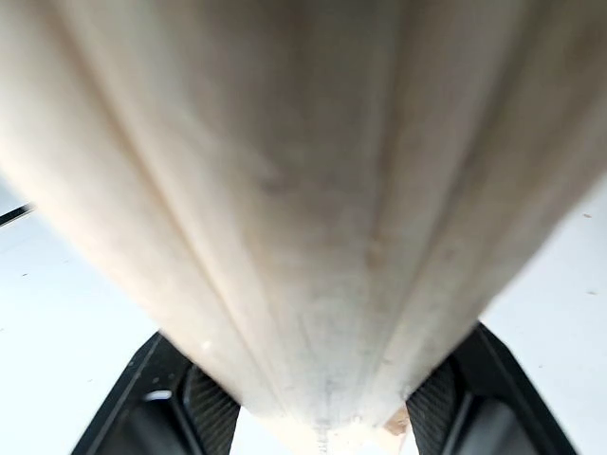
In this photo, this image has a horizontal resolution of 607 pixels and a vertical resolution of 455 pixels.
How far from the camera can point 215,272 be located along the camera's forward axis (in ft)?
0.144

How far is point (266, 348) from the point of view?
0.180ft

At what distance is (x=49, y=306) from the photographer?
314 millimetres

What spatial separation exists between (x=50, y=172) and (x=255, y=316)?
3.4cm

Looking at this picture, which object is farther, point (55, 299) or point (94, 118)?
point (55, 299)

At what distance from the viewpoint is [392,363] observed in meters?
0.058

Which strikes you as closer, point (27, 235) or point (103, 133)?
point (103, 133)

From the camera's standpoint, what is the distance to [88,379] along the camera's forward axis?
9.50 inches

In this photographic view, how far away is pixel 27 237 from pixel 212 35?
1.953ft

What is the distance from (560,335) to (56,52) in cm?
30.3

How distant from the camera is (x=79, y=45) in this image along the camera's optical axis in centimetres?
3.0

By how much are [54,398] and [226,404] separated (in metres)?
0.264

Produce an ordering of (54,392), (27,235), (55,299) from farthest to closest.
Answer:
(27,235)
(55,299)
(54,392)

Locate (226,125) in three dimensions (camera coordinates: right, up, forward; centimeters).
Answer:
(-1.0, 1.4, 3.3)

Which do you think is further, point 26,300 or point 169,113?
point 26,300

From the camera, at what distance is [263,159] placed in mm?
34

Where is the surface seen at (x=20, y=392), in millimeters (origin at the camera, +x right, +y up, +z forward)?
(-248, -124, 238)

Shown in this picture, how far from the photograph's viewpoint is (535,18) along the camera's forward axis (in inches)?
1.15

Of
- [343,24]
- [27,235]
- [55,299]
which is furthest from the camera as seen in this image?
[27,235]

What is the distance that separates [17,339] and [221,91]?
1.301ft

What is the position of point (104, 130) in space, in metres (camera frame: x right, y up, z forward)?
(-0.024, 0.013, 0.034)

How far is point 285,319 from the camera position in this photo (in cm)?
4.9
